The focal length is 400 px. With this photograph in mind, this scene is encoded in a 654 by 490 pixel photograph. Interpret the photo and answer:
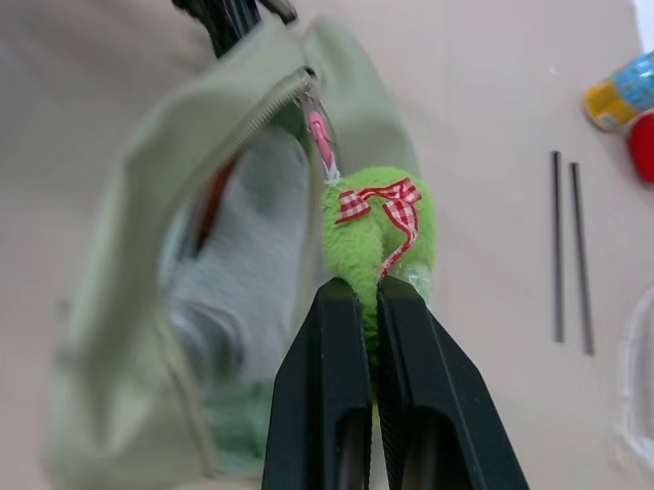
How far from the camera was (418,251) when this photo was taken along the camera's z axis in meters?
0.10

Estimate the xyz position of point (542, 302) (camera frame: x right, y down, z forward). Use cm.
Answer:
(21.6, 5.6, 39.3)

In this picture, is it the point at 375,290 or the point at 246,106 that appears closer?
the point at 375,290

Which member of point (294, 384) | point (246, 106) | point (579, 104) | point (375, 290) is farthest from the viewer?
point (579, 104)

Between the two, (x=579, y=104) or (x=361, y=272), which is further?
(x=579, y=104)

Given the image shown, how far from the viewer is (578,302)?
1.354 feet

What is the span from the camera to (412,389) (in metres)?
0.06

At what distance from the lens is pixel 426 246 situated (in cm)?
10.6

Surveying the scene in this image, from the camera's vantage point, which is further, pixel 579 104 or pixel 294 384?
pixel 579 104

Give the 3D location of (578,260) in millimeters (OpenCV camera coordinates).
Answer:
(279, 17, 434)

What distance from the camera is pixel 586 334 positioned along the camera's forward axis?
1.322 ft

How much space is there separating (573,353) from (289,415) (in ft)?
1.37

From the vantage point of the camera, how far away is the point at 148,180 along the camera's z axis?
139mm

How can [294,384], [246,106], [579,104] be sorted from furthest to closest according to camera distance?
[579,104] → [246,106] → [294,384]

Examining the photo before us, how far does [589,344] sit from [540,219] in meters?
0.14

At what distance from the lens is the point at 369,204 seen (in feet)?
0.33

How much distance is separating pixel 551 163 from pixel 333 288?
19.02 inches

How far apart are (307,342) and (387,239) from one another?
3.8 cm

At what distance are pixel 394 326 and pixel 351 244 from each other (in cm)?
2.6

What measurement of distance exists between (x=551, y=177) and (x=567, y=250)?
0.298ft

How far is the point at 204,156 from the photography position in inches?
5.43

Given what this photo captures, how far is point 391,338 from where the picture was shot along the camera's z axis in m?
0.07

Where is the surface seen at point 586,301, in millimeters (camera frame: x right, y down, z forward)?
(276, 59, 417)
